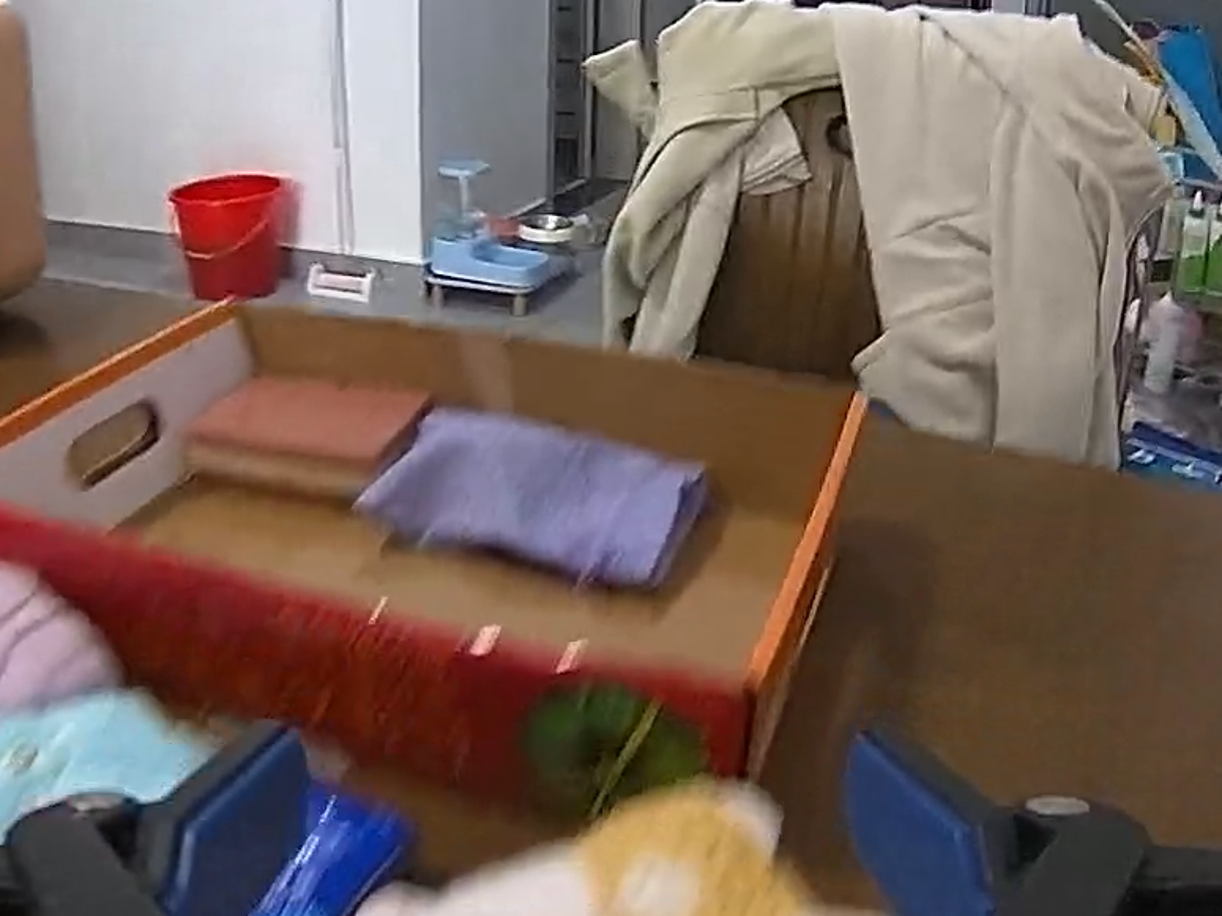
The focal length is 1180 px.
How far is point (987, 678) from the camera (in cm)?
42.9
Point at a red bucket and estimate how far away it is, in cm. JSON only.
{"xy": [230, 224], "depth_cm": 298.1}
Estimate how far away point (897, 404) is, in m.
1.085
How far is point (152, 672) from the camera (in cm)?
39.1
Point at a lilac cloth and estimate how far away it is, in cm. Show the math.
Position in the image: (590, 510)
Edge pixels: (395, 463), (686, 532)
Size in the image = sqrt((686 - 395)^2 + (532 - 463)^2) = 299 px
Physical size ≈ 12.8 cm
Depth = focal length * physical size / size in the image = 1180 * 12.8 / 299 = 50.5 cm
